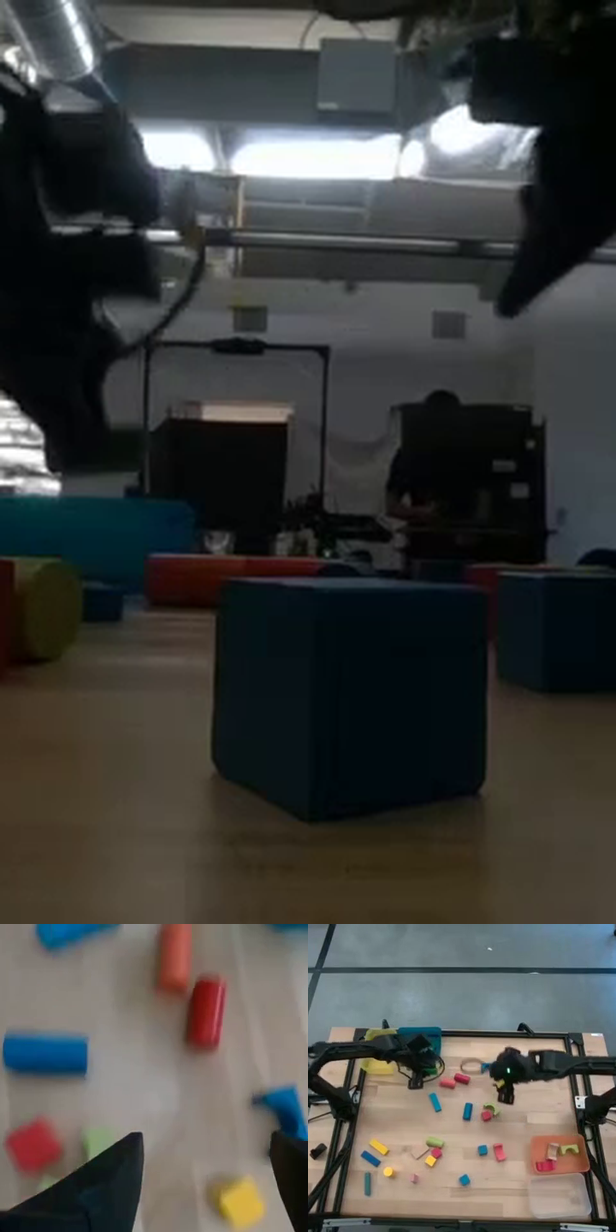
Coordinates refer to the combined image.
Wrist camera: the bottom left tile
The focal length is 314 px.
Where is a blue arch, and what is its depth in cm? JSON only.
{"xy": [284, 1108], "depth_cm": 27.6}
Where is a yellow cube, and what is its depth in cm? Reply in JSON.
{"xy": [239, 1200], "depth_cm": 24.8}
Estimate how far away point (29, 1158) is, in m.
0.22
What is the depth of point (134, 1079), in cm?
27.9
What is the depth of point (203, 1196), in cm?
27.3
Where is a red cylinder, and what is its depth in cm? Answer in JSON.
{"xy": [204, 1011], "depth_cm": 27.5}
